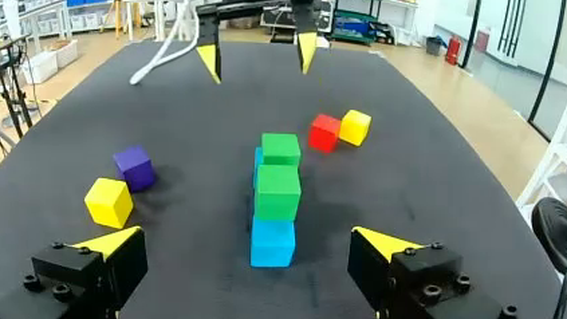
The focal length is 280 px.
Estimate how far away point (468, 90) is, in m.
2.681
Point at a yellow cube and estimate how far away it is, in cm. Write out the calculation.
Location: (355, 126)
Edge pixels: (348, 144), (359, 112)
Span in pixels = sqrt((359 - 348)^2 + (144 - 112)^2) = 34 px
Actual span: about 4.2 cm
Depth = focal length * actual span / span in pixels = 280 * 4.2 / 34 = 34.6 cm
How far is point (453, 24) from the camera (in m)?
3.583
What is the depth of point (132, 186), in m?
0.249
